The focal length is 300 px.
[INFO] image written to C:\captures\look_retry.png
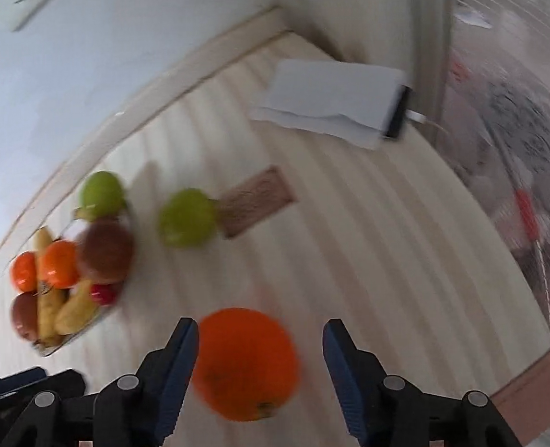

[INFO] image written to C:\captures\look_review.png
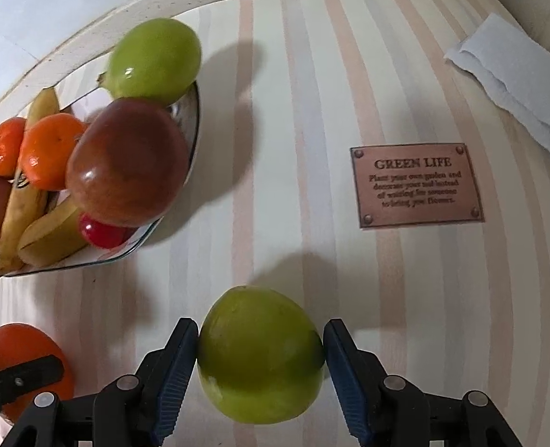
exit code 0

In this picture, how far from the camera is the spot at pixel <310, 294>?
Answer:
14.9 cm
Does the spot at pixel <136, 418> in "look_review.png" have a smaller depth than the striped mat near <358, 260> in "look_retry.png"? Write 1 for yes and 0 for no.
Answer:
1
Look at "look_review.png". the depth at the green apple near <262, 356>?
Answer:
9.8 cm
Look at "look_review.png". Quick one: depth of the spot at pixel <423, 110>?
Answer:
16.1 cm
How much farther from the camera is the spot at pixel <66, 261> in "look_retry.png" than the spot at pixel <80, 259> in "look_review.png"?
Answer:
11.3 cm
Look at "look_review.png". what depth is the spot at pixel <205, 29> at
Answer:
23.2 cm
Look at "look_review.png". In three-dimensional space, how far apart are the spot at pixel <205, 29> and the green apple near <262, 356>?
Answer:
27.3 cm
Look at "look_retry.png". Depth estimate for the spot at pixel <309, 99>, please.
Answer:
29.6 cm
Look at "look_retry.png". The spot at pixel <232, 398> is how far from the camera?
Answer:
15.6 cm
